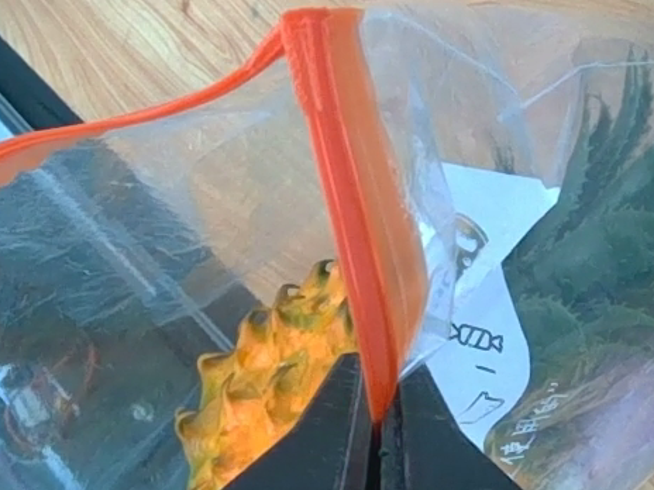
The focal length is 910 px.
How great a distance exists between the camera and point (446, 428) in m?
0.11

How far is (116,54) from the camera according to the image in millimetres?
490

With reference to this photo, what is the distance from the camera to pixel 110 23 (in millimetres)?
492

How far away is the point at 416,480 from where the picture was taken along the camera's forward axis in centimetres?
9.0

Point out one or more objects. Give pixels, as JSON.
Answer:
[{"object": "orange pineapple", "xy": [260, 380]}, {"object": "green crown", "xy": [629, 252]}]

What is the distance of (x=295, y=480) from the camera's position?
0.298ft

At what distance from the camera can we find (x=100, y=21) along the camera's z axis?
19.55 inches

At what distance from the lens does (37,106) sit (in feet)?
1.81

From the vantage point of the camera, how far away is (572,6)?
0.35 metres
